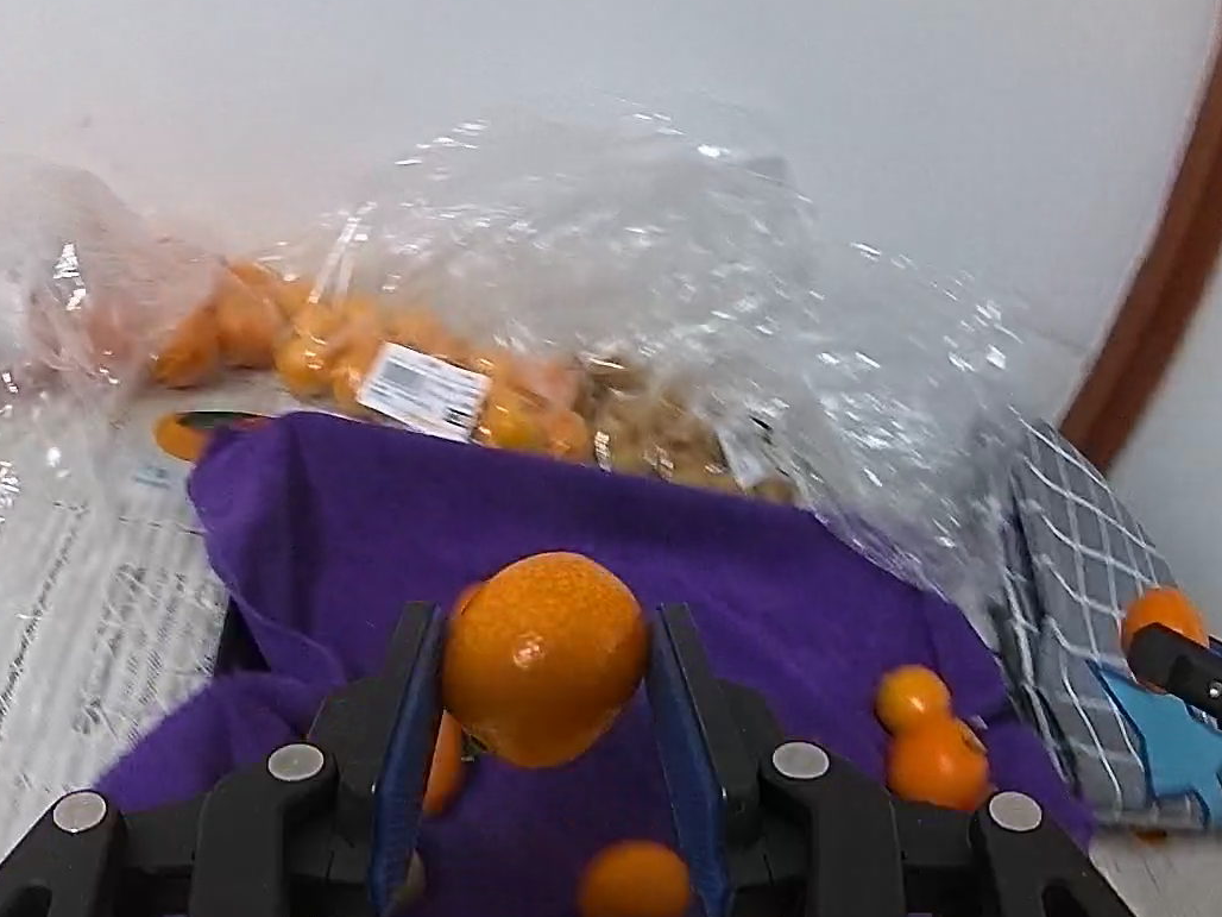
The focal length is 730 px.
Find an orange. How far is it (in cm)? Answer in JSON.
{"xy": [546, 649], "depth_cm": 10.6}
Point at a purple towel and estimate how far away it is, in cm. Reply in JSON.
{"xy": [328, 521], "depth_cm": 27.8}
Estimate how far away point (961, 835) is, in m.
0.07
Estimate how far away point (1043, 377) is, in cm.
59.2
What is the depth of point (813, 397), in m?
0.39
